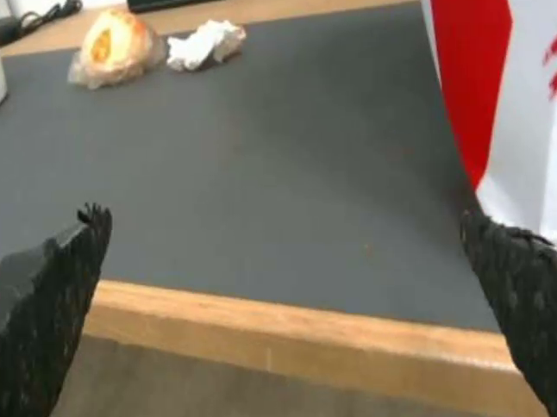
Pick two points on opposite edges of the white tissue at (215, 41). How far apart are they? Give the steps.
True size ≈ 8.7 cm
Edges: (169, 54), (245, 33)
Size in the image = √((245 - 169)² + (54 - 33)²) = 79 px
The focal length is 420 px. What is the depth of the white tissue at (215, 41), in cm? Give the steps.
Distance from the camera = focal length · true size / size in the image = 420 · 8.7 / 79 = 46.3 cm
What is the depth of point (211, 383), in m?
1.166
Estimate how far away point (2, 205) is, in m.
0.348
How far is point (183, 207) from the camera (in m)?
0.290
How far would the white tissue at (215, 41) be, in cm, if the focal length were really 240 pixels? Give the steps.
Distance from the camera = focal length · true size / size in the image = 240 · 8.7 / 79 = 26.4 cm
